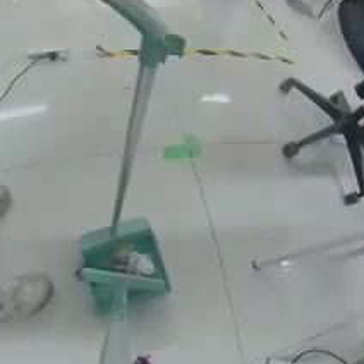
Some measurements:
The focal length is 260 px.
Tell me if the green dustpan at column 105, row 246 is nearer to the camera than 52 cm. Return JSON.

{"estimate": false}

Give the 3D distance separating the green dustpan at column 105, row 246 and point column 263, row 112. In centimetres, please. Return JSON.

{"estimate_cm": 98.6}

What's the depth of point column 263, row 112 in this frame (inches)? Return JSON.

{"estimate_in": 50.9}

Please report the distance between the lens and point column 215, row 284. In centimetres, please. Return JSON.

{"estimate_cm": 83.7}

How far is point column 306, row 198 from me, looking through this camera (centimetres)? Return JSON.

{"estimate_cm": 115.0}

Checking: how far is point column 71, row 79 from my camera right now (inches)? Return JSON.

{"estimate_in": 41.0}

